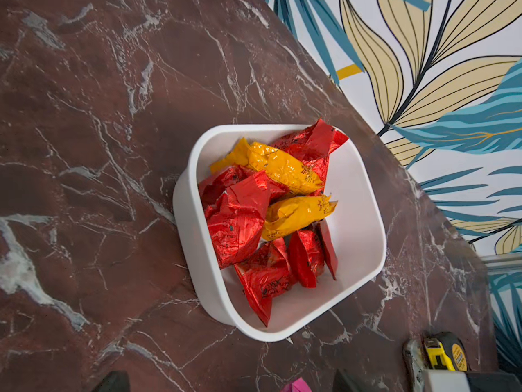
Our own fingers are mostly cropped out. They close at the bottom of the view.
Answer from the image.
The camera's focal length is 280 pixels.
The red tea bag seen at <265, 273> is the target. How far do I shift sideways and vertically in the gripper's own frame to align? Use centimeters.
3 to the right and 6 down
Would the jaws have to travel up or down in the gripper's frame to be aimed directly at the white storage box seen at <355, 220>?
down
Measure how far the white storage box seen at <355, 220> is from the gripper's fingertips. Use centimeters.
29
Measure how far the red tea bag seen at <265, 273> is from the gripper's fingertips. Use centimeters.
16
